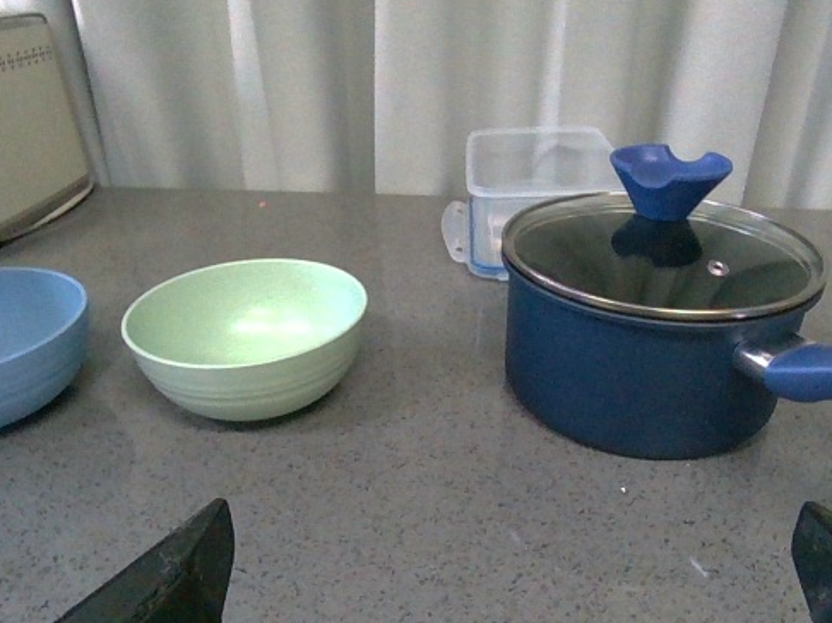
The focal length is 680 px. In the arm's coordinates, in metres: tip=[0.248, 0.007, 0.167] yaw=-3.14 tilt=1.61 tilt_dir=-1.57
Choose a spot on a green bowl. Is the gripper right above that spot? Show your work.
Green bowl: pixel (247, 336)
Spot straight below the gripper: below the image
Error right in the image ~ -0.138 m
Error up in the image ~ 0.308 m
Image right, in the arm's axes = (cos(yaw), sin(yaw)) = (cos(-3.14), sin(-3.14)) = (-1.000, -0.002)
Image up, in the arm's axes = (-sin(yaw), cos(yaw)) = (0.002, -1.000)
Move = error right * image right + error up * image up = -0.138 * (-1.000, -0.002) + 0.308 * (0.002, -1.000) = (0.139, -0.308) m
New position = tip + move = (0.248, 0.007) + (0.139, -0.308) = (0.387, -0.301) m
Length of the move = sqrt(0.139**2 + (-0.308)**2) = 0.338 m
Lined up (within 0.02 m)? 0.338 >= 0.02, so no
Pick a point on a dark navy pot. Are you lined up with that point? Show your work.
Dark navy pot: pixel (656, 326)
Spot straight below the gripper: below the image
Error right in the image ~ 0.082 m
Error up in the image ~ 0.195 m
Image right, in the arm's axes = (cos(yaw), sin(yaw)) = (cos(-3.14), sin(-3.14)) = (-1.000, -0.002)
Image up, in the arm's axes = (-sin(yaw), cos(yaw)) = (0.002, -1.000)
Move = error right * image right + error up * image up = 0.082 * (-1.000, -0.002) + 0.195 * (0.002, -1.000) = (-0.082, -0.195) m
New position = tip + move = (0.248, 0.007) + (-0.082, -0.195) = (0.166, -0.188) m
Length of the move = sqrt((-0.082)**2 + (-0.195)**2) = 0.212 m
Lined up (within 0.02 m)? 0.212 >= 0.02, so no
